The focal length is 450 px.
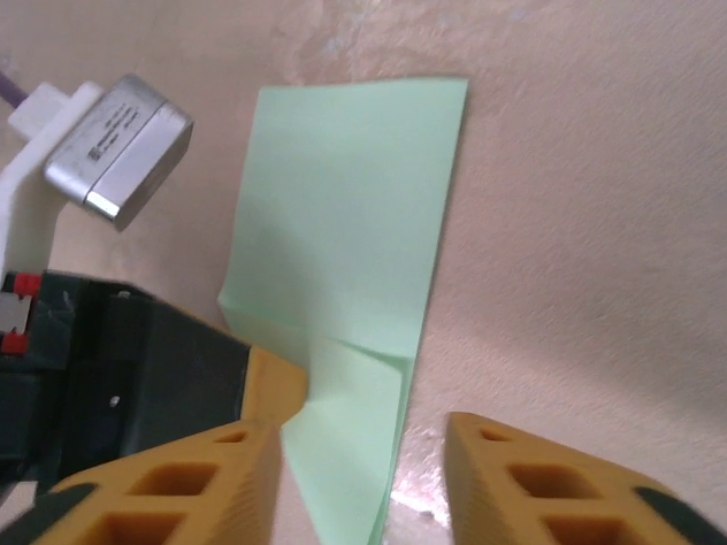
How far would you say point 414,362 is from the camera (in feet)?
0.534

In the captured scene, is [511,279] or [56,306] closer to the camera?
[56,306]

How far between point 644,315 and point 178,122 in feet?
0.502

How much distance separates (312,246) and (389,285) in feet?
0.126

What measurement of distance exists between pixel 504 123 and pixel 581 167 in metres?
0.029

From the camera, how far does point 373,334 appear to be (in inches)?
6.73

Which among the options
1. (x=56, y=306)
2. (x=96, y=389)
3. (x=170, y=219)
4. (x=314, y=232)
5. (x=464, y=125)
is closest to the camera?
(x=56, y=306)

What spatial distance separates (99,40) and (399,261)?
0.785 feet

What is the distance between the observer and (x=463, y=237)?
0.157m

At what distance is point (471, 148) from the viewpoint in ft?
0.514

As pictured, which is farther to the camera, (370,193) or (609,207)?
(370,193)

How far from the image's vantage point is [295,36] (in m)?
0.196

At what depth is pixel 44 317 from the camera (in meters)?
0.110

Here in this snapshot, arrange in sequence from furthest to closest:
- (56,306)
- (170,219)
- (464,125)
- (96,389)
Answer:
(170,219), (464,125), (96,389), (56,306)

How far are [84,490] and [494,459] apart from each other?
0.061 metres

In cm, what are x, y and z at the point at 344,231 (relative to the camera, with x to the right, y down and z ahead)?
(-0.7, -1.6, 17.9)

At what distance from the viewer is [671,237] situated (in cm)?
12.8

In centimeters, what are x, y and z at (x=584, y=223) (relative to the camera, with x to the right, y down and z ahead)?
(6.8, -1.5, 13.9)

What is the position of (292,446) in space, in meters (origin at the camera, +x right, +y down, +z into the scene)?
(-0.029, 0.072, 0.186)

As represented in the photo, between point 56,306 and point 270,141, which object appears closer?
point 56,306

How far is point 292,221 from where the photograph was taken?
0.192 meters

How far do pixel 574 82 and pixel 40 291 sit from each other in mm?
162

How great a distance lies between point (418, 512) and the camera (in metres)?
0.159
